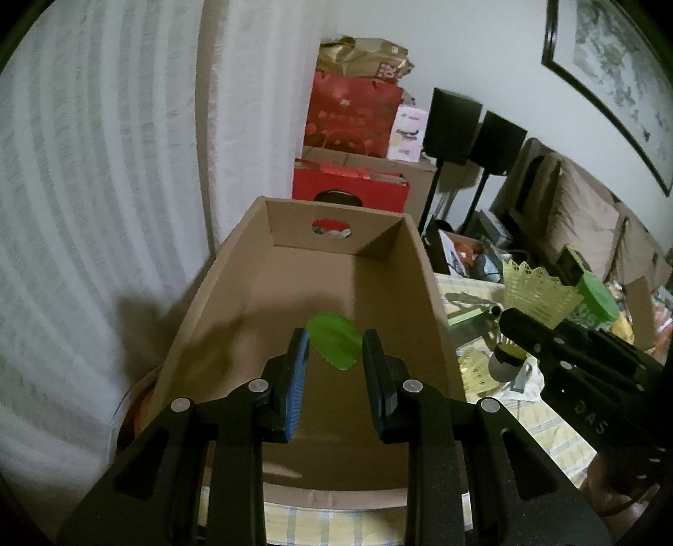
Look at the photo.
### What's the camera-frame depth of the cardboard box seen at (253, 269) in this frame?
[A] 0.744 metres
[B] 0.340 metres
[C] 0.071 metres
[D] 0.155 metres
B

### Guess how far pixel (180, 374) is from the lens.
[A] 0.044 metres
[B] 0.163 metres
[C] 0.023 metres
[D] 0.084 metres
B

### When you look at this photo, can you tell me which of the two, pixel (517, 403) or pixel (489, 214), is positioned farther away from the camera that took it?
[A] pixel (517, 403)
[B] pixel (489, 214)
B

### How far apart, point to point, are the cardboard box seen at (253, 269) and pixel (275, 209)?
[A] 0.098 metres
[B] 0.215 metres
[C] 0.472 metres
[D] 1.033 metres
A

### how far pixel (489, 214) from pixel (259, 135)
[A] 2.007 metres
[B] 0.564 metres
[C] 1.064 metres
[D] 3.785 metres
C

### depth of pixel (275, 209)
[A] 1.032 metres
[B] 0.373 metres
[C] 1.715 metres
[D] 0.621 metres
B

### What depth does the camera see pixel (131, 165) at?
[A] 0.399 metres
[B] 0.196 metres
B

